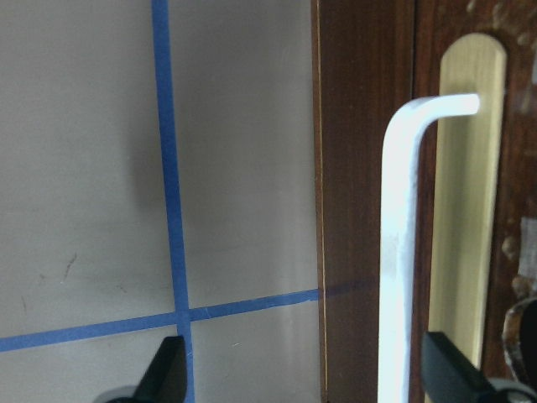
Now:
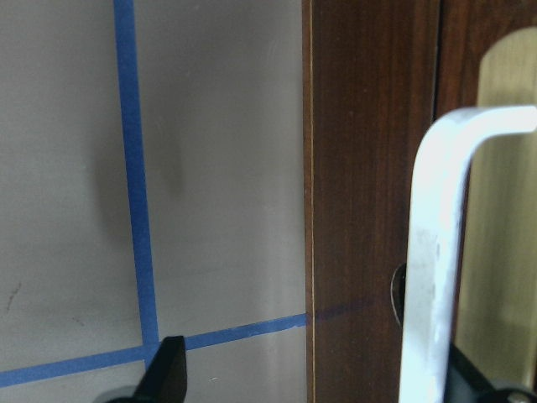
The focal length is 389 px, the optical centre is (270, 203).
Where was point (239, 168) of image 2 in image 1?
[257, 158]
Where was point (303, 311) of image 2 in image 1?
[315, 287]
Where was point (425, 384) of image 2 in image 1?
[399, 317]
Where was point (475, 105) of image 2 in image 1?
[440, 95]
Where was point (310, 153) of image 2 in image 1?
[319, 144]
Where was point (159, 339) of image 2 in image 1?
[189, 307]
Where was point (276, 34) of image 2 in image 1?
[288, 41]
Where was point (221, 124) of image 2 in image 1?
[241, 120]
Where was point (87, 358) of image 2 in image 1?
[129, 321]
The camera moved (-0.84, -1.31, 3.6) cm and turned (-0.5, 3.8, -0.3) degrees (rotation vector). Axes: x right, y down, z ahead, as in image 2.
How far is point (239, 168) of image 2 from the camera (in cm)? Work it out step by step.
In image 1: (257, 158)
Lens distortion: small
Corrected for the turn = (257, 158) rotated by (0.5, -3.8, 0.3) degrees = (231, 154)
Disparity in y = 154 − 168 = -14 px
Pixels from centre = 154 − 203 = -49 px
Depth = (focal length × move down − pixels from centre × move ahead) ÷ disparity = (389 × (-1.31) − (-49) × 3.6) ÷ (-14) = (-509.59 − (-176.4)) ÷ (-14) = -333.19 ÷ (-14) = 23.8 cm
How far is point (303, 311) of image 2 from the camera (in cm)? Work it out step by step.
In image 1: (315, 287)
Lens distortion: small
Corrected for the turn = (315, 287) rotated by (0.5, -3.8, 0.3) degrees = (289, 283)
Disparity in y = 283 − 311 = -28 px
Pixels from centre = 283 − 203 = 80 px
Depth = (focal length × move down − pixels from centre × move ahead) ÷ disparity = (389 × (-1.31) − 80 × 3.6) ÷ (-28) = (-509.59 − 288) ÷ (-28) = -797.59 ÷ (-28) = 28.5 cm
